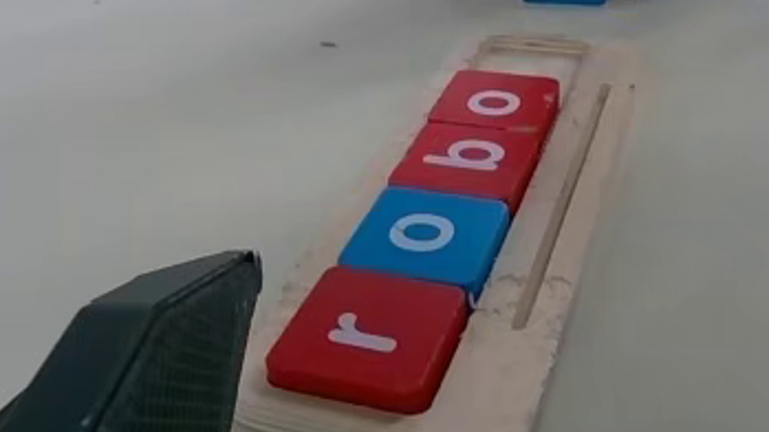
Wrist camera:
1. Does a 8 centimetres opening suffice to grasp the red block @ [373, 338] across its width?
Yes.
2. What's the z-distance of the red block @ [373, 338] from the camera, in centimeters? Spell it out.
Eighteen centimetres.
